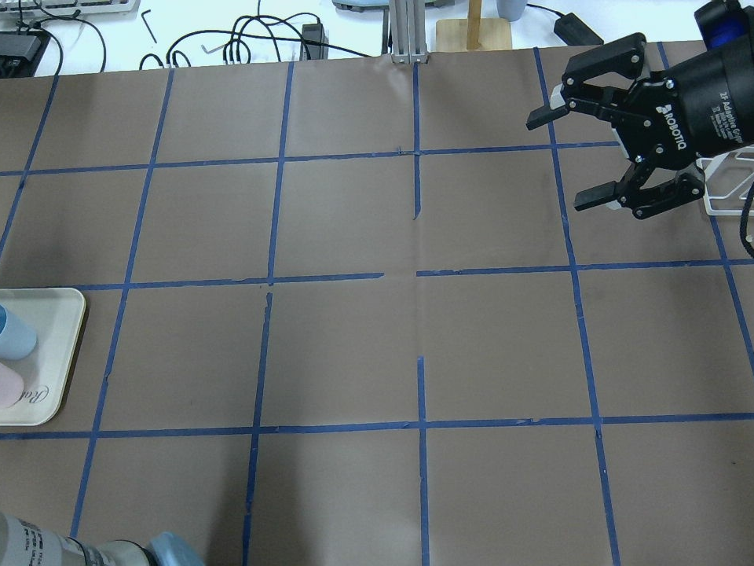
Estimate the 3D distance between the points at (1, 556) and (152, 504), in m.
0.39
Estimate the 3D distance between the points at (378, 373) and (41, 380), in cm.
51.8
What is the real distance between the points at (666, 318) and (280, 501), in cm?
62.1
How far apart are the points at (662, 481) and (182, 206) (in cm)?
86.9
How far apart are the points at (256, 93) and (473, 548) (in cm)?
87.6
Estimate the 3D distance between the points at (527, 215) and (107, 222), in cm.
72.2
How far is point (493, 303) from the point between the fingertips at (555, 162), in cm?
39.2
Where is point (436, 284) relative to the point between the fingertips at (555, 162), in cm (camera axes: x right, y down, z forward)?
-8.7, 11.1, 38.0
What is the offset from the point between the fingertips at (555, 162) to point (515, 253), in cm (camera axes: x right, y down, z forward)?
4.3, 6.1, 39.9
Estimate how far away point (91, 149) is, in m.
1.03
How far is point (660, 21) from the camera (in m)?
1.19
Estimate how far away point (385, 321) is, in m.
0.86
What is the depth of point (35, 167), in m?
1.02
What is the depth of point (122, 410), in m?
0.82
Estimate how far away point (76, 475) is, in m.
0.78
